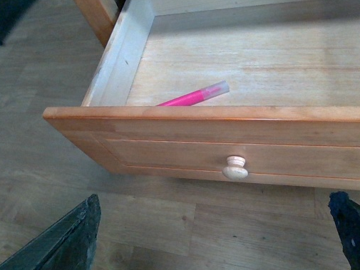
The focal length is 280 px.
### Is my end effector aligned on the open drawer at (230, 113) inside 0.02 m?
No

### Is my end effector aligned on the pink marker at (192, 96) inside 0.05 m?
No

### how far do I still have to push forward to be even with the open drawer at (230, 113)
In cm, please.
It's 12.7 cm.

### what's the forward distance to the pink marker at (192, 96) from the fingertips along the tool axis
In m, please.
It's 0.267 m.

